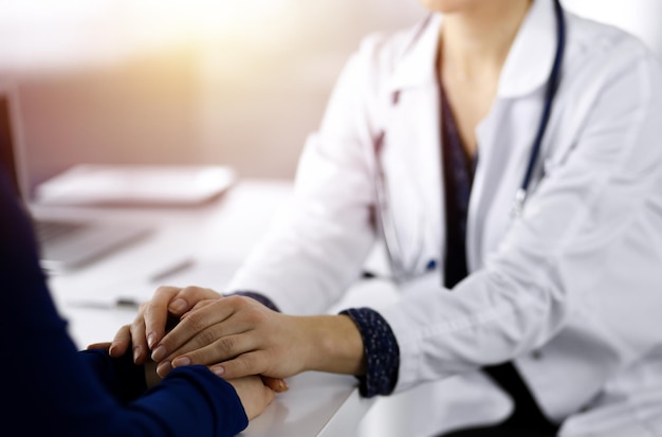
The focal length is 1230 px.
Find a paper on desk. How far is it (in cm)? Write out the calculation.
Pixel: (136, 185)
Opposite edges: (37, 187), (234, 181)
Size in the image = sqrt((234 - 37)^2 + (187 - 181)^2) = 197 px
Physical size: about 32.1 cm
Depth = focal length * physical size / size in the image = 1230 * 32.1 / 197 = 200.4 cm
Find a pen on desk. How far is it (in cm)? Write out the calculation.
Pixel: (107, 304)
Opposite edges: (68, 303), (140, 304)
Size in the image = sqrt((140 - 68)^2 + (304 - 303)^2) = 72 px
Physical size: about 8.4 cm
Depth = focal length * physical size / size in the image = 1230 * 8.4 / 72 = 143.5 cm
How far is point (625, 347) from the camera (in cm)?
140.1
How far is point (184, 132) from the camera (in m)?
2.384
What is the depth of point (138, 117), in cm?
231.7
